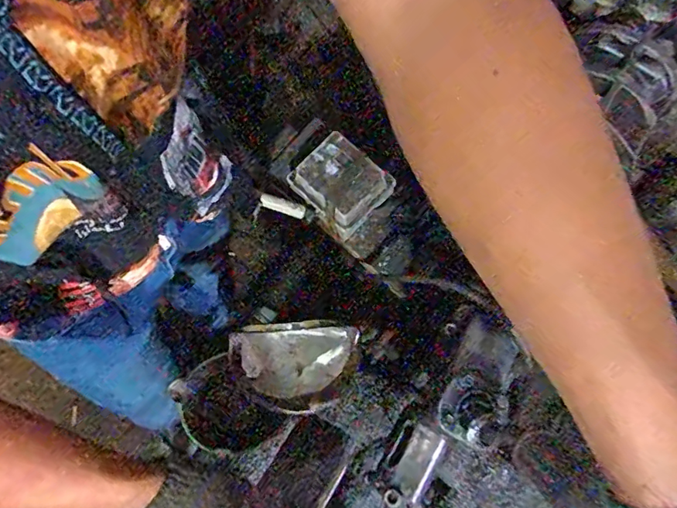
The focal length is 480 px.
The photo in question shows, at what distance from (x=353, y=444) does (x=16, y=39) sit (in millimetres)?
498

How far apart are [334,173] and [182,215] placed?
252mm

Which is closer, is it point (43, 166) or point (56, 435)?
point (43, 166)

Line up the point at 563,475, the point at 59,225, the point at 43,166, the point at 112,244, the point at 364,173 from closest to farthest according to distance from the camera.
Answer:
the point at 43,166 → the point at 59,225 → the point at 112,244 → the point at 563,475 → the point at 364,173

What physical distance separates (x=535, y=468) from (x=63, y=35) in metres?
0.59

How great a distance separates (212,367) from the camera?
587mm

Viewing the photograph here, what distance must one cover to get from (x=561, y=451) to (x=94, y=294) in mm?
534

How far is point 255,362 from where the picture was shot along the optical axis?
58.0 cm

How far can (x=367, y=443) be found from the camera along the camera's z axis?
0.56m

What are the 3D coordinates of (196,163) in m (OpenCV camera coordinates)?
(-0.141, -0.090, 0.480)

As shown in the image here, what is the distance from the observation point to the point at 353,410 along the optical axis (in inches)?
22.27

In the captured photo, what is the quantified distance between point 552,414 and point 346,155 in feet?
1.38

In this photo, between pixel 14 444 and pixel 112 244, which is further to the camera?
pixel 112 244

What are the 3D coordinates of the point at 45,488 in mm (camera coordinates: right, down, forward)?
(-210, 168, 346)

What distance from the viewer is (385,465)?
534 mm

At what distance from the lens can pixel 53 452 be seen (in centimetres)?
35.8

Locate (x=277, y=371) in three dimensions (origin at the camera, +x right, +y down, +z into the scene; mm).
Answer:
(-73, 139, 574)

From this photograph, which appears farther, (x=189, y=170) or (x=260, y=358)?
(x=260, y=358)

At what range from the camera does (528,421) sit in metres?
0.57

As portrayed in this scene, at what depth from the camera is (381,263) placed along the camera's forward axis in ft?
2.29

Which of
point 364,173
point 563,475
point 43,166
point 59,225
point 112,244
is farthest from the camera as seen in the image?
point 364,173

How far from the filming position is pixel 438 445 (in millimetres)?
522

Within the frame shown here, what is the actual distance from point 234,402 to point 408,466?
0.22 metres
